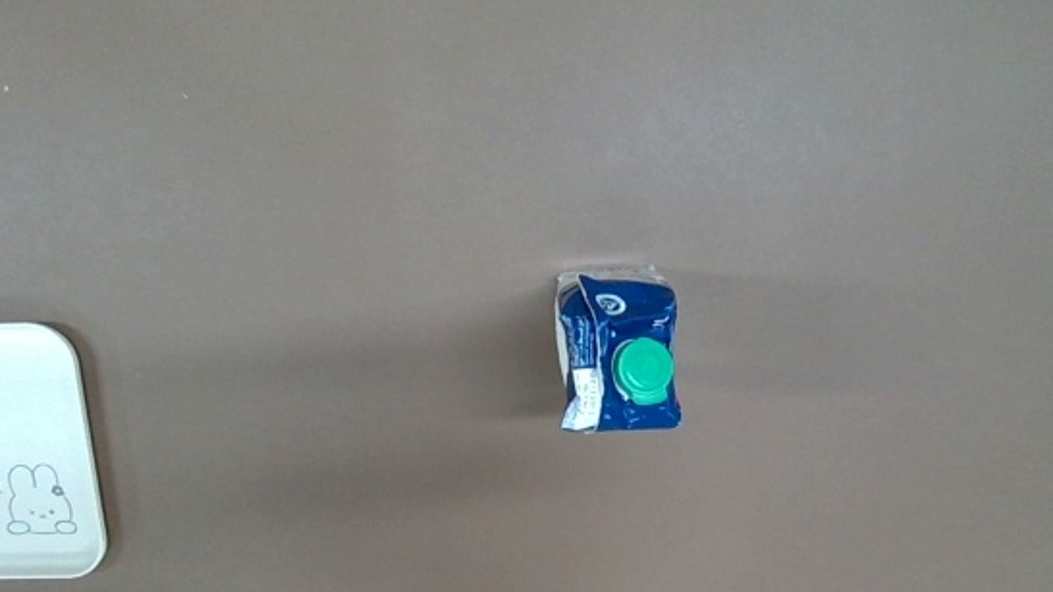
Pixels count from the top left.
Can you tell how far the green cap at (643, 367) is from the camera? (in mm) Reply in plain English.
The camera is separated from the green cap at (643, 367) by 396 mm.

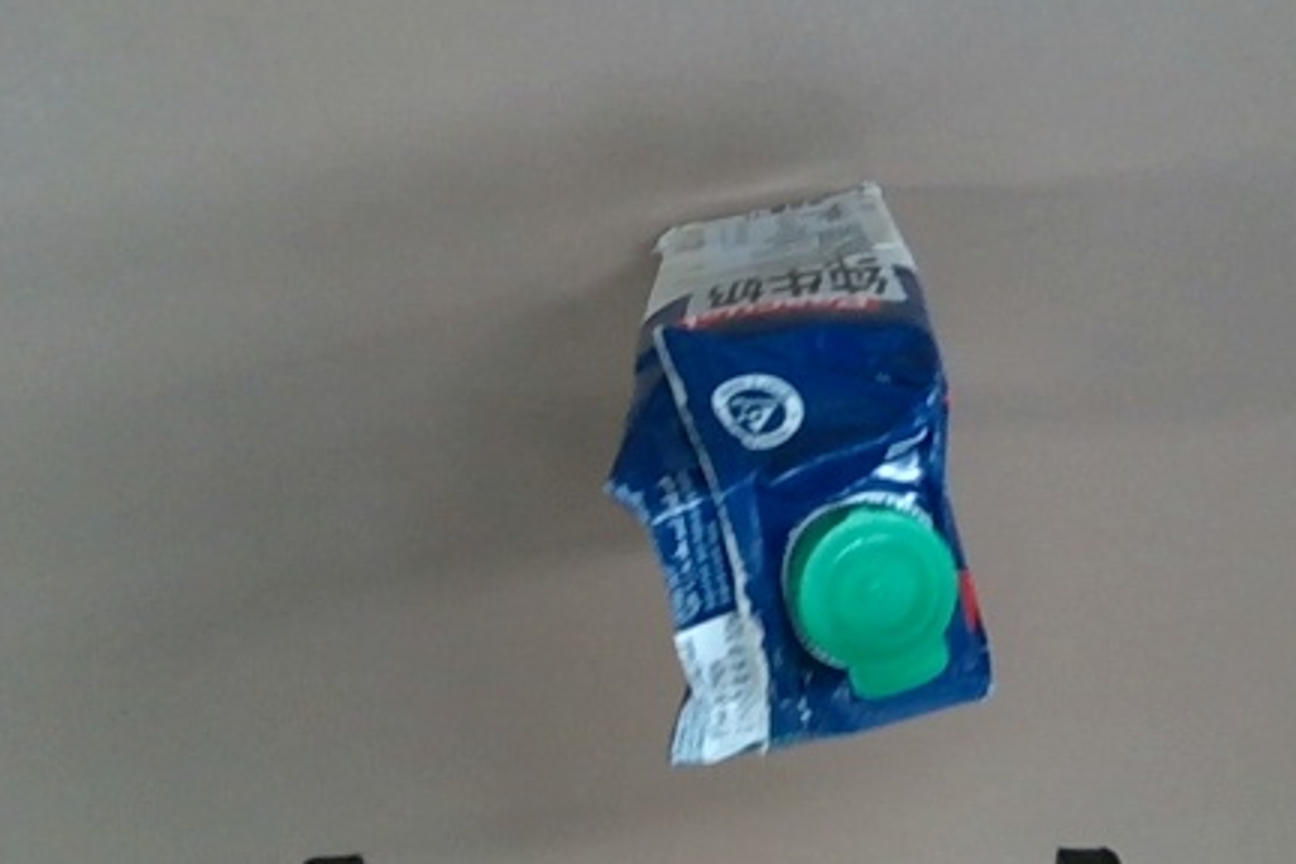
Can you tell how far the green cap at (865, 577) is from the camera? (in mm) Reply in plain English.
The camera is separated from the green cap at (865, 577) by 215 mm.

